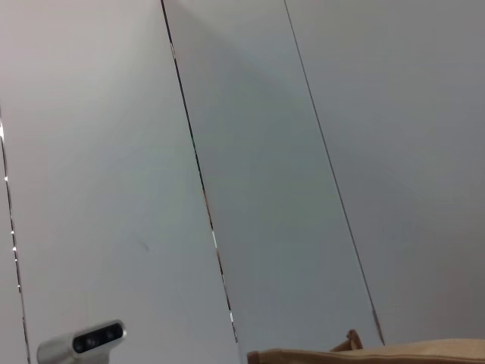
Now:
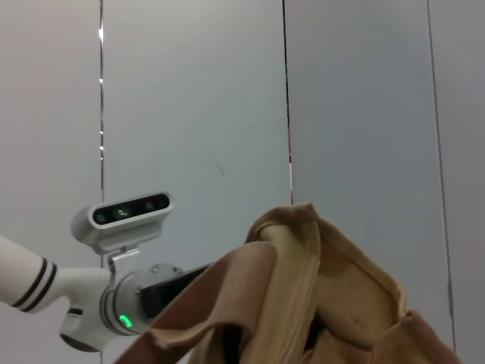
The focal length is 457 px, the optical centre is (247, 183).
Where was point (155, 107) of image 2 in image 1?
[67, 197]
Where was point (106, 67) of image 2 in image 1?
[10, 165]
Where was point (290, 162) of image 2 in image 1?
[212, 228]
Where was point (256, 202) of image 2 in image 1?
[185, 272]
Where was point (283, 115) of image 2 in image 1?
[197, 184]
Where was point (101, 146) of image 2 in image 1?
[13, 247]
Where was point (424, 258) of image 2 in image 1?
[348, 293]
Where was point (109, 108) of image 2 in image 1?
[17, 206]
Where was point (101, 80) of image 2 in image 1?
[6, 178]
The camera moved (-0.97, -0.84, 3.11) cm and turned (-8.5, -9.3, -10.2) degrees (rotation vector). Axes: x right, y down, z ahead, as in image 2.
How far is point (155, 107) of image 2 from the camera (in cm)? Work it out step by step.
Same point in image 1: (67, 197)
Lens distortion: small
With the camera's turn undone = (67, 197) rotated by (8.5, 9.3, 10.2) degrees = (153, 106)
Disparity in x = 153 - 155 = -2 px, too small to triangulate
Depth by eye ≈ 88.6 cm
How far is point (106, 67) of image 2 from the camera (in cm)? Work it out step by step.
Same point in image 1: (10, 165)
Lens distortion: small
With the camera's turn undone = (10, 165) rotated by (8.5, 9.3, 10.2) degrees = (105, 66)
Disparity in x = 105 - 106 = -1 px, too small to triangulate
Depth by eye ≈ 85.5 cm
